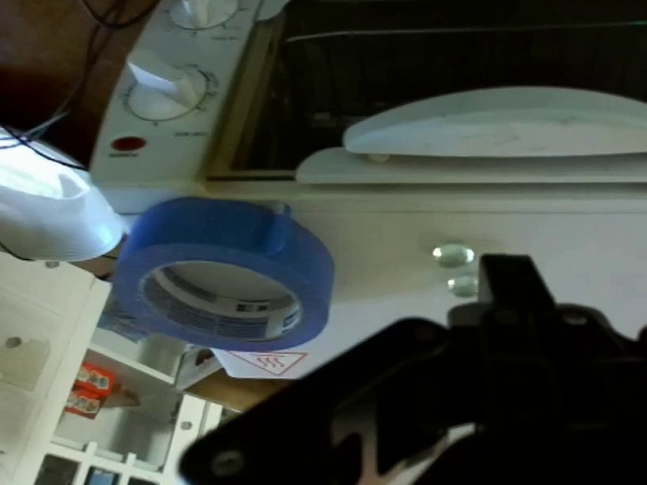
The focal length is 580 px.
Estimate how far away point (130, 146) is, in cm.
28.0
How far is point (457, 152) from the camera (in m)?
0.240
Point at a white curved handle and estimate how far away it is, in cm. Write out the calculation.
Location: (521, 125)
Opposite edges: (522, 87), (522, 157)
Size in the image = 157 − 87 = 70 px
Real size ≈ 2.8 cm
Distance = focal length × real size / size in the image = 580 × 2.8 / 70 = 23.2 cm
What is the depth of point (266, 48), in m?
0.333
